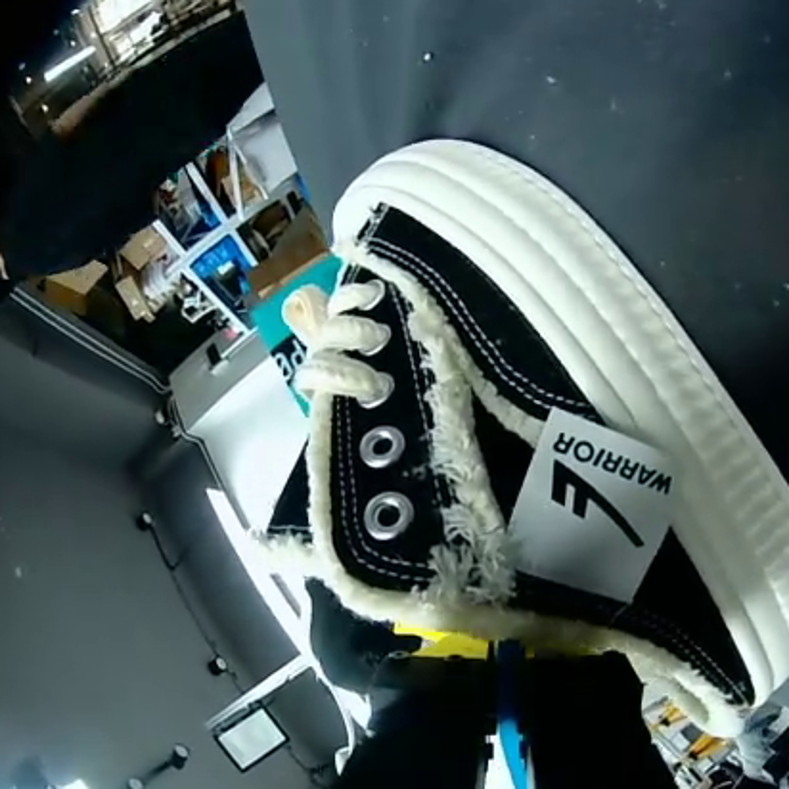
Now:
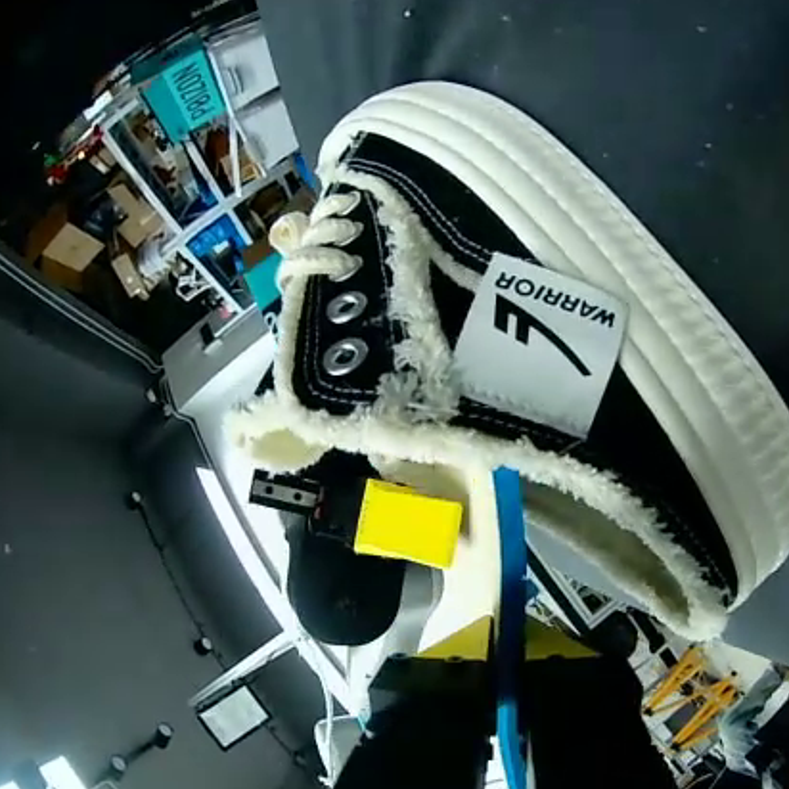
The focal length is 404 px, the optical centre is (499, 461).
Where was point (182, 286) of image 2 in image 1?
[188, 307]
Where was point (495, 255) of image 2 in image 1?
[549, 404]
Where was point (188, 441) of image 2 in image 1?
[197, 462]
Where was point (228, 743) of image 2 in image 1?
[247, 765]
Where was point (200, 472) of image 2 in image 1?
[210, 492]
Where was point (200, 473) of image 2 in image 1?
[210, 494]
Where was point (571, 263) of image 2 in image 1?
[628, 408]
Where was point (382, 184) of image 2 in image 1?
[410, 281]
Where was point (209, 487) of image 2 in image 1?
[220, 508]
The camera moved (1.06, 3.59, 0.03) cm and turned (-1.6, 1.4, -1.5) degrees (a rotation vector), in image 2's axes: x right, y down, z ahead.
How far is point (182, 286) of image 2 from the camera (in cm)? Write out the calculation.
In image 1: (188, 307)
Lens distortion: too large to triangulate
Estimated depth ≈ 222.0 cm
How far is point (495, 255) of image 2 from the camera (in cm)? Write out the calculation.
In image 1: (549, 404)
Lens distortion: too large to triangulate
Estimated depth ≈ 9.5 cm
